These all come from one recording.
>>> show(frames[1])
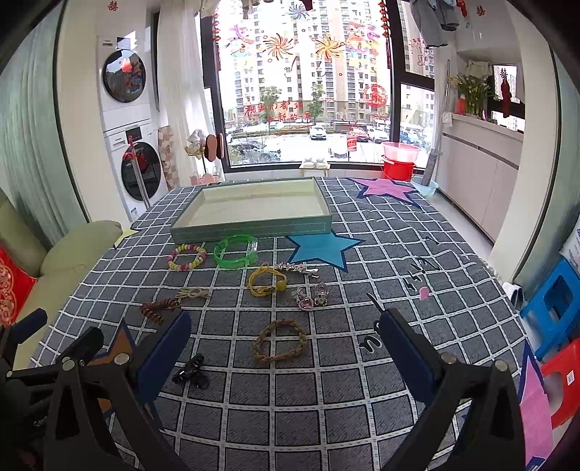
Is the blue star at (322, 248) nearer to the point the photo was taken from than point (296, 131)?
yes

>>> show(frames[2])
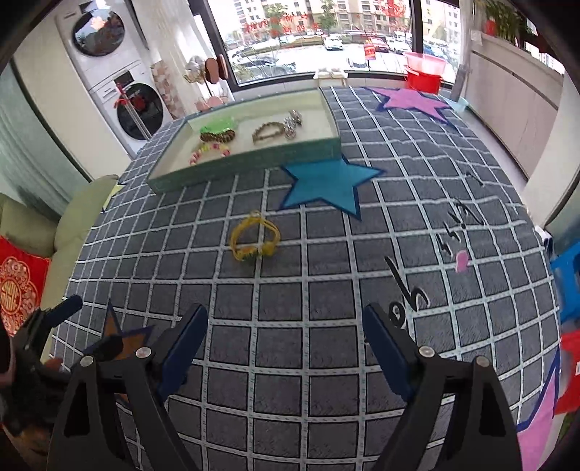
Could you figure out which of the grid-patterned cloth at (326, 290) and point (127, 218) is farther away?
point (127, 218)

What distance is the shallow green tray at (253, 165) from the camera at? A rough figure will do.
0.27 meters

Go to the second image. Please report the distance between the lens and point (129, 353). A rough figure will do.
0.18 meters

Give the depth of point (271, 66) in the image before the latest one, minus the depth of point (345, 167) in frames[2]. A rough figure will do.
1.32 meters

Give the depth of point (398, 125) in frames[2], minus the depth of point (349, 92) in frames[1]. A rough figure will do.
-1.38 meters

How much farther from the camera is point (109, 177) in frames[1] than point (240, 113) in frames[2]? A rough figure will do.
0.50 meters

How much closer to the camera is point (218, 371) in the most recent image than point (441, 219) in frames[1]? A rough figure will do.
0.24 meters

